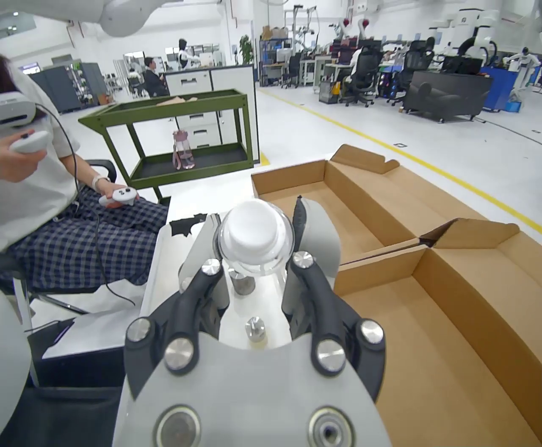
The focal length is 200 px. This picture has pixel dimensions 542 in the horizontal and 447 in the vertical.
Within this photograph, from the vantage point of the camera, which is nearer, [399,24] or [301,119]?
[301,119]

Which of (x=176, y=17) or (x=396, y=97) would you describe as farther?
(x=176, y=17)

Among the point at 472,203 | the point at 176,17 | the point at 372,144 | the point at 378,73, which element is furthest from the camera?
the point at 176,17

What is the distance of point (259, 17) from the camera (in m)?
5.310

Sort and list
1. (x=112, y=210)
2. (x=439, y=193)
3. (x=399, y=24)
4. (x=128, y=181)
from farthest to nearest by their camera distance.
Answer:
1. (x=399, y=24)
2. (x=128, y=181)
3. (x=112, y=210)
4. (x=439, y=193)

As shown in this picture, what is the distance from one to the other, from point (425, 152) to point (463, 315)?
8.420 ft

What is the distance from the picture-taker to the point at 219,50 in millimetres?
5688

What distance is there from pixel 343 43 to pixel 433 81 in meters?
2.280

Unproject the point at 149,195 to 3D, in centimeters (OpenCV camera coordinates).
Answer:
(-100.7, -16.9, 177.0)

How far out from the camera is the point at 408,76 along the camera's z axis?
3.655 metres

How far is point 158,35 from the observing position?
5.251 metres

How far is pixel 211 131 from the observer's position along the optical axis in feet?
6.434

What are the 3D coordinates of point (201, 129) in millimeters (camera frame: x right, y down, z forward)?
(-596, -822, 1930)

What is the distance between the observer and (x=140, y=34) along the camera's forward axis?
16.971 ft

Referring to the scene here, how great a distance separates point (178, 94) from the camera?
1680 mm

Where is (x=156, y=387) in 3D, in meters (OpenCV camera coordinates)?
(-0.028, 0.045, 0.050)

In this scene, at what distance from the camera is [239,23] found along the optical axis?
545.2 cm

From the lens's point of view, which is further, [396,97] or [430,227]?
[396,97]

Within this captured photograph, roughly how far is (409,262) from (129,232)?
2.218 ft

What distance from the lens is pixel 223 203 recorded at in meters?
0.556

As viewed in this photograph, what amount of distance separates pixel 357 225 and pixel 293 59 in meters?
6.559

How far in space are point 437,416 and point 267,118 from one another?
12.845 feet

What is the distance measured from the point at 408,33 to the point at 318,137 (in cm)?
483.5
